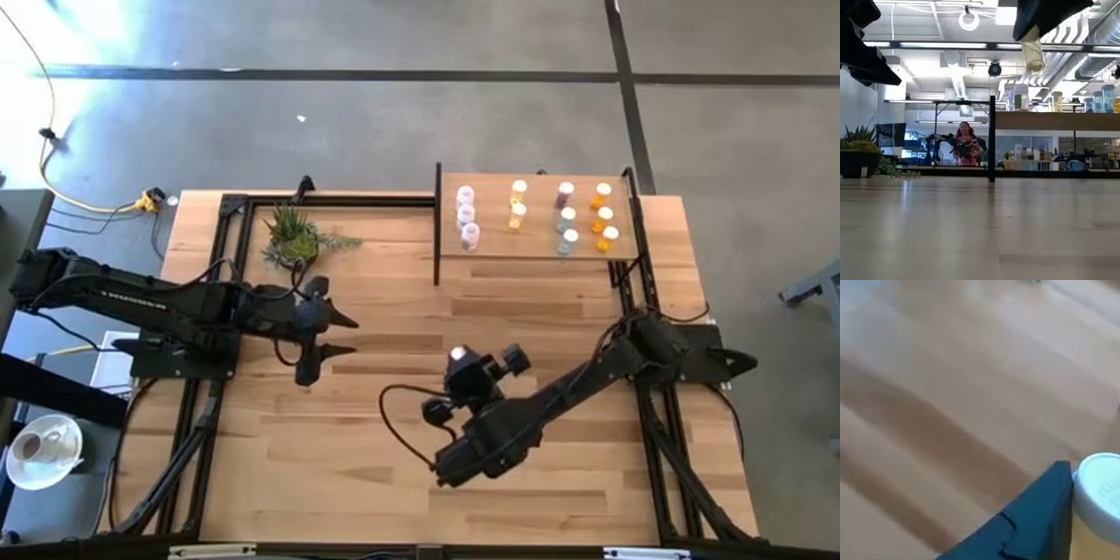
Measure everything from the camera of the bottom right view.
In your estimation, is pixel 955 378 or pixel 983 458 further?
pixel 955 378

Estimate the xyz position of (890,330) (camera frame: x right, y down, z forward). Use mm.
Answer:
(-81, -85, 416)

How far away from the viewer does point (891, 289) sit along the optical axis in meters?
0.45

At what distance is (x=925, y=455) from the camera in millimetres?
336

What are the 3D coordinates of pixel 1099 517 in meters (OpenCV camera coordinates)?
(0.026, 0.021, 0.087)

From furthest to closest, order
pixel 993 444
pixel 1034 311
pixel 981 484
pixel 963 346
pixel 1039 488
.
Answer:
pixel 1034 311
pixel 963 346
pixel 993 444
pixel 981 484
pixel 1039 488

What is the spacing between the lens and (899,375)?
38.3cm

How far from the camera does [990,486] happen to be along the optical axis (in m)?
0.32

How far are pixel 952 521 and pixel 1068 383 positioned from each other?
17.3 centimetres

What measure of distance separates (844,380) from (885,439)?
2.71 inches

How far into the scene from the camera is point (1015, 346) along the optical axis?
0.42m

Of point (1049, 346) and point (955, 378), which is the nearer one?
point (955, 378)

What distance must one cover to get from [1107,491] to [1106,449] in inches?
10.62

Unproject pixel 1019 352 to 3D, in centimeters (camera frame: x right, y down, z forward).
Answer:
(4.0, -6.7, 41.3)

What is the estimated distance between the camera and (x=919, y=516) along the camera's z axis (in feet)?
1.00

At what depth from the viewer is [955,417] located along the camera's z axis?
360 millimetres

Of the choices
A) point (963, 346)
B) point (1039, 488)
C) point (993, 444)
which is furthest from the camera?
point (963, 346)

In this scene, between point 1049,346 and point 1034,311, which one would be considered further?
point 1034,311

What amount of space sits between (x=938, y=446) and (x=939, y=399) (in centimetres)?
4.8

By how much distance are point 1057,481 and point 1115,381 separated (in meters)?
0.34

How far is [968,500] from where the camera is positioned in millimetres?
314

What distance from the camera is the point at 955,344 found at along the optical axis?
41.2cm

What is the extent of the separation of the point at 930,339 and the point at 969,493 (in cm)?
16.8
